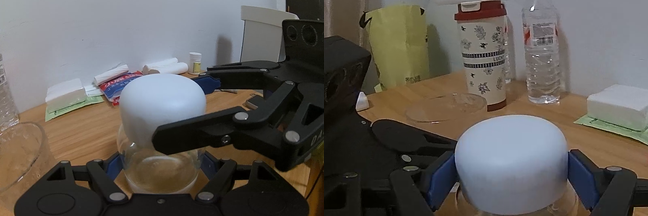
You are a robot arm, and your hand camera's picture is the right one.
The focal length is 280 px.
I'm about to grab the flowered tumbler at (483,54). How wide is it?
Side to side, the width of the flowered tumbler at (483,54) is about 0.074 metres.

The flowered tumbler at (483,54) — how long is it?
At full length, the flowered tumbler at (483,54) measures close to 0.191 metres.

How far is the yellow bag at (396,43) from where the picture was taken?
The camera sees the yellow bag at (396,43) at a depth of 0.736 metres.

